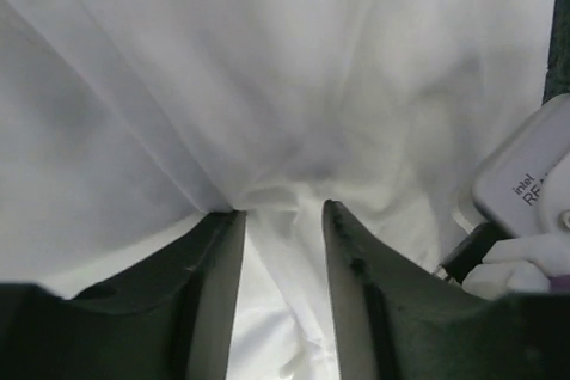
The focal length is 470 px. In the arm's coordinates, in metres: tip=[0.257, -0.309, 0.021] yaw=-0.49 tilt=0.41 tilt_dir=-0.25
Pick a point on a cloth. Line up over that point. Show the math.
Cloth: at (151, 42)
Where the gripper would land: (276, 198)
Error right in the image: about -0.029 m
Error up in the image: about 0.063 m
Image right, in the arm's axes = (cos(yaw), sin(yaw)) = (cos(-0.49), sin(-0.49)) = (0.882, -0.471)
Image up, in the arm's axes = (-sin(yaw), cos(yaw)) = (0.471, 0.882)
Move = error right * image right + error up * image up = -0.029 * (0.882, -0.471) + 0.063 * (0.471, 0.882) = (0.004, 0.069) m
New position = tip + move = (0.257, -0.309) + (0.004, 0.069) = (0.261, -0.240) m
Length of the move = sqrt(0.004^2 + 0.069^2) = 0.069 m
Lined up to begin with (within 0.02 m)? 0.069 >= 0.02, so no
